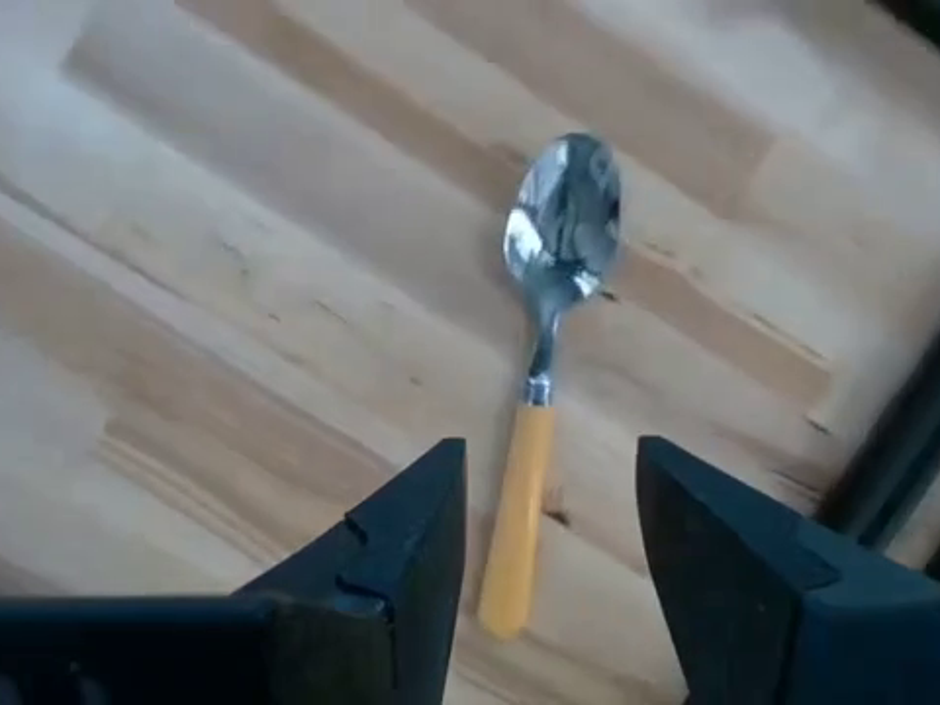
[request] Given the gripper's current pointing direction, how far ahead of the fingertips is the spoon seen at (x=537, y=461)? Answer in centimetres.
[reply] 12.0
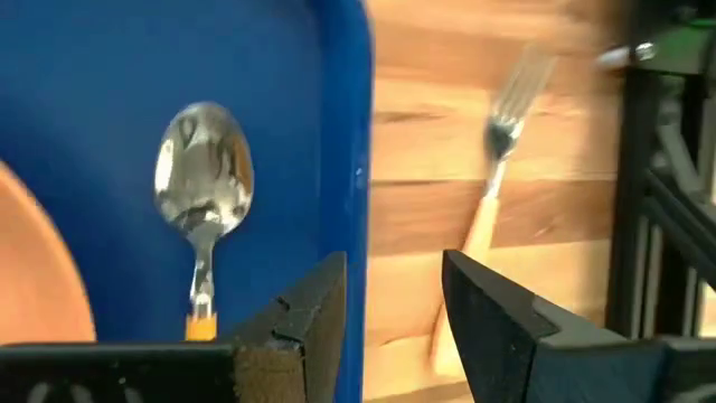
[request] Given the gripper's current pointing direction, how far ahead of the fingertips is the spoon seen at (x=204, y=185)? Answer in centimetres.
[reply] 5.9
